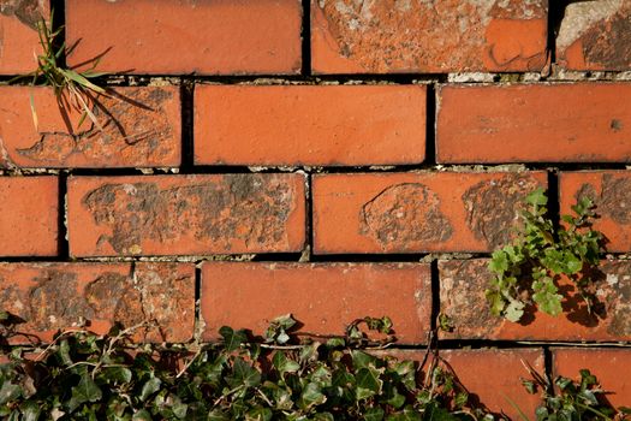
From the camera, how far is the green leafy plant located at (543, 260)?
1: 1873 mm 2: 876 mm
2: 876 mm
From the camera, how far is the red brick located at (185, 215)?
1: 632 mm 2: 891 mm 3: 1771 mm 4: 1256 mm
2: 891 mm
From the camera, how far is the spot at pixel (423, 351)?
1: 1948 mm 2: 906 mm 3: 1328 mm 4: 618 mm
2: 906 mm
From the camera, how far is the spot at pixel (498, 231)?
1: 232 mm 2: 1751 mm 3: 892 mm 4: 455 mm
3: 892 mm
From the camera, how far is the spot at pixel (19, 185)?
1: 2116 mm 2: 1369 mm 3: 3272 mm 4: 886 mm
4: 886 mm
From the camera, how far is the spot at pixel (465, 268)?
1: 1970 mm 2: 896 mm
2: 896 mm
Find the distance between the green leafy plant located at (543, 260) and the red brick located at (185, 215).
1: 622 mm 2: 331 mm
2: 331 mm
